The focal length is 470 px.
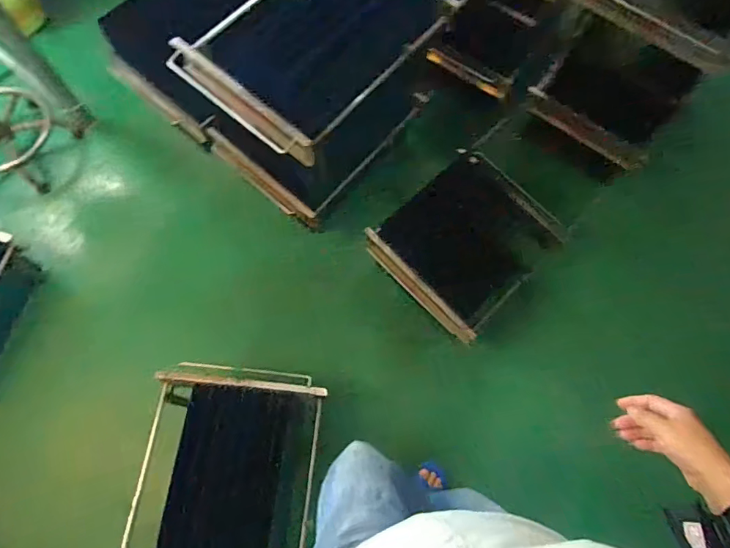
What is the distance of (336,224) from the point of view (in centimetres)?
161.8

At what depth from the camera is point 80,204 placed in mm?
1617

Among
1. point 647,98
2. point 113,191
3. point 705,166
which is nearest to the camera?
point 705,166

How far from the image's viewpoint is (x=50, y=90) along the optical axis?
1559 millimetres

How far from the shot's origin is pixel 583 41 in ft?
3.976

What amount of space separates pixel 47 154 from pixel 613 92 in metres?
1.741

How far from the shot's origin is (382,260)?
1.401 m

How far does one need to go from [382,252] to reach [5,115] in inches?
50.39

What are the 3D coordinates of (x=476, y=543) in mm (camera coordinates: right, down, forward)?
(87, 208, 372)

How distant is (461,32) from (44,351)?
5.384 ft

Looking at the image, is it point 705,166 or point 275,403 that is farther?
point 275,403

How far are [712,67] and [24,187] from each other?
6.441 feet

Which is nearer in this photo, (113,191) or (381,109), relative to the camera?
(381,109)

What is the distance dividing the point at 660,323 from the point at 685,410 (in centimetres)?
30.7

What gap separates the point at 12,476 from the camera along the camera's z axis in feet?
4.502

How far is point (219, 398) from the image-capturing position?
1123 millimetres

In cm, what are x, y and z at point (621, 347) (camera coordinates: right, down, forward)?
(52.5, 14.8, 95.5)

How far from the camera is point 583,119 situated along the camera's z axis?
1322 mm

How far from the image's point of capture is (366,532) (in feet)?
2.007

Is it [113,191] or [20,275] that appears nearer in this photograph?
[20,275]

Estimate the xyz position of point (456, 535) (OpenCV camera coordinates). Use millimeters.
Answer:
(75, 211, 388)

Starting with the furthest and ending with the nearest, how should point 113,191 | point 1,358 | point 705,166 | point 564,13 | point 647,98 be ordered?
point 113,191 → point 1,358 → point 564,13 → point 647,98 → point 705,166

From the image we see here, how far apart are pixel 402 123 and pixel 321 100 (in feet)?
0.862
